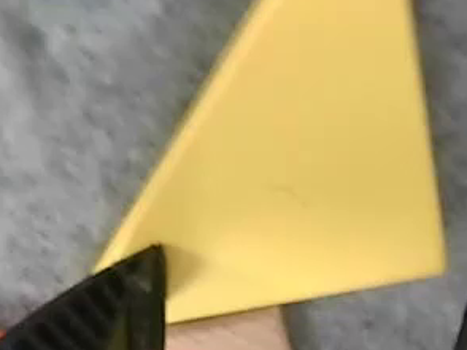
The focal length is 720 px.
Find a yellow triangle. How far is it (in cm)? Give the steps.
Position in the image: (289, 191)
Edge pixels: (227, 48), (432, 170)
Apparent span = √((432 - 227)² + (170 - 48)²) = 239 px
Actual span ≈ 3.7 cm
Distance from the camera = focal length × actual span / apparent span = 720 × 3.7 / 239 = 11.1 cm
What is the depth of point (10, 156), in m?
0.122
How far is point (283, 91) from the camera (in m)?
0.109
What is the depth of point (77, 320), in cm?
10.2
